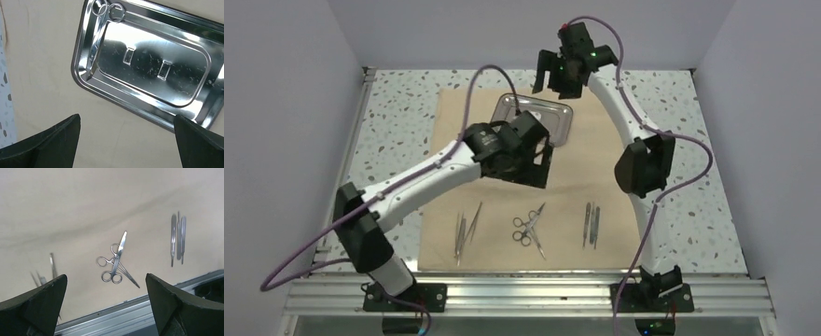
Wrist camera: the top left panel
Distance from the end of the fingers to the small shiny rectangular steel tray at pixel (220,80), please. around 167 millimetres
